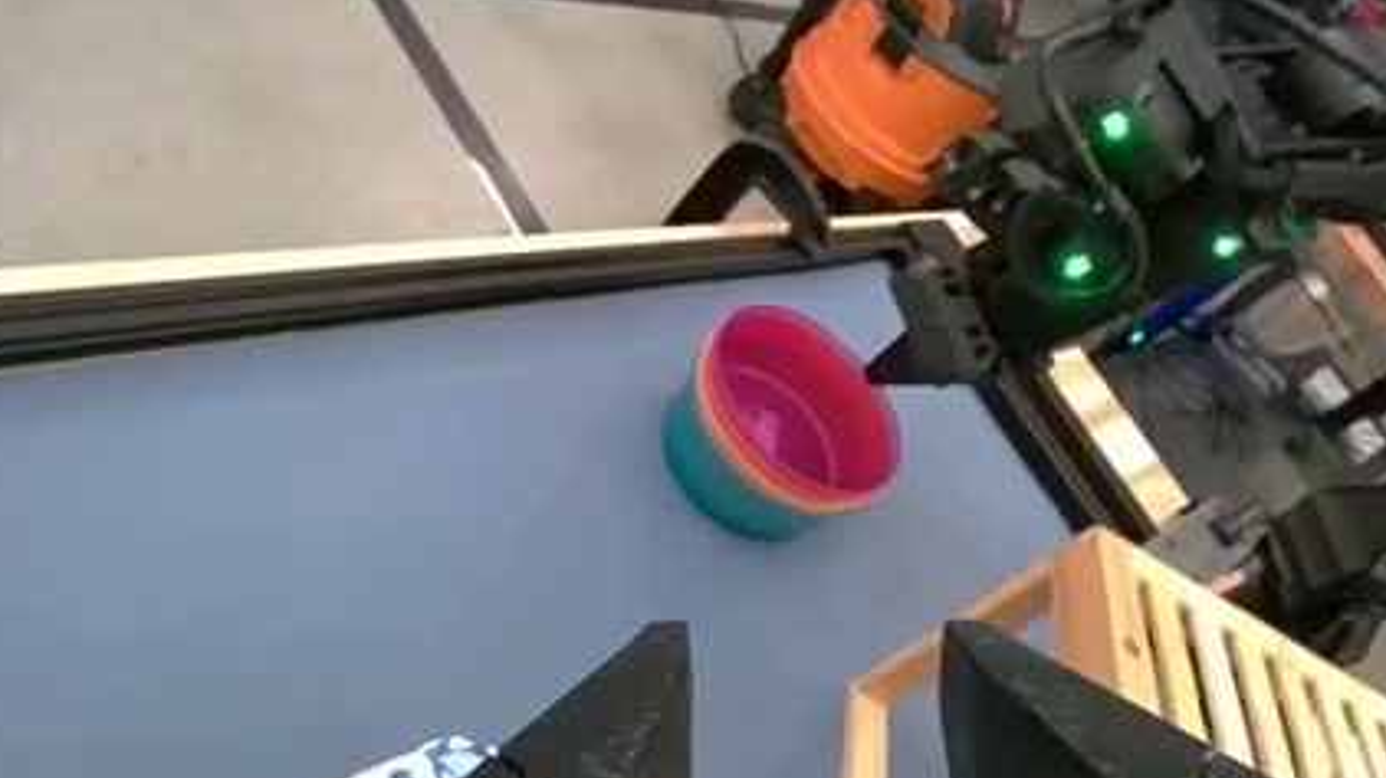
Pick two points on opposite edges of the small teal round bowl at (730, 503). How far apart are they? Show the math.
Physical size ≈ 9.3 cm
Opposite edges: (666, 413), (785, 541)
Size in pixels = √((785 − 666)² + (541 − 413)²) = 175 px
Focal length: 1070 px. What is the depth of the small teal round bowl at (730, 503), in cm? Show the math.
Depth = focal length × physical size ÷ size in pixels = 1070 × 9.3 ÷ 175 = 56.9 cm
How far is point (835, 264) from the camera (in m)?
0.77
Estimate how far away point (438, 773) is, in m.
0.33
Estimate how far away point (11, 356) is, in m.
0.40
